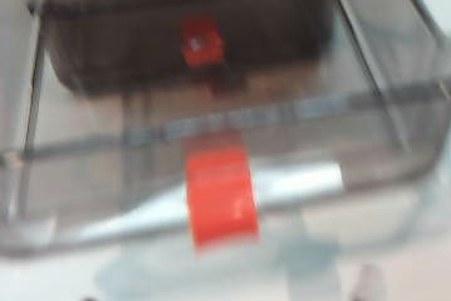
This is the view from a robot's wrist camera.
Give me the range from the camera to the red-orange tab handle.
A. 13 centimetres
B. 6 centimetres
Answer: A. 13 centimetres
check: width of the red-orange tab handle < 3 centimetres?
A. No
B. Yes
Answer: B. Yes
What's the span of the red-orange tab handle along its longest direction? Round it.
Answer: 2 centimetres.
